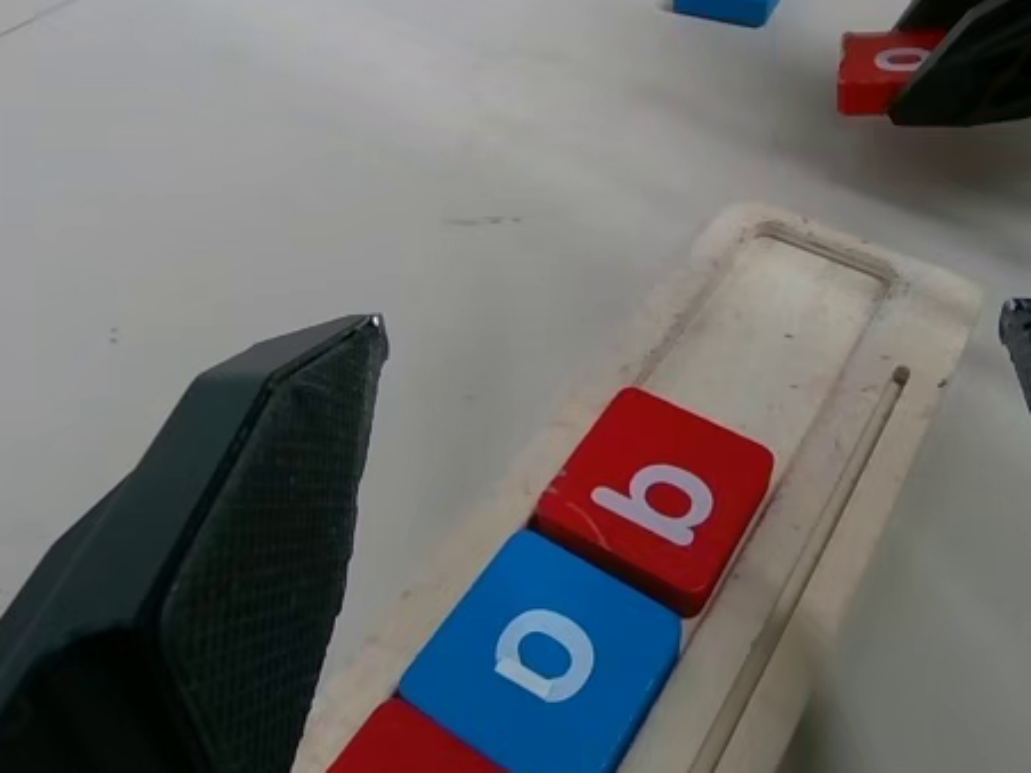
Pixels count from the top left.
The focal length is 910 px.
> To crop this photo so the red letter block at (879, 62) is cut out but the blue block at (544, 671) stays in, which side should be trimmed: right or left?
Right.
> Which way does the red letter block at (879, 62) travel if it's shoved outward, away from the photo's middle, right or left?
Right.
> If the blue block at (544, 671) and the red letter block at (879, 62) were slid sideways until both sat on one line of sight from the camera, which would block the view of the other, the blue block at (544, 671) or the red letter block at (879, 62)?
The blue block.
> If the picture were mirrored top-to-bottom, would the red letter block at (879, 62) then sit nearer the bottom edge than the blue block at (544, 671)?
Yes.
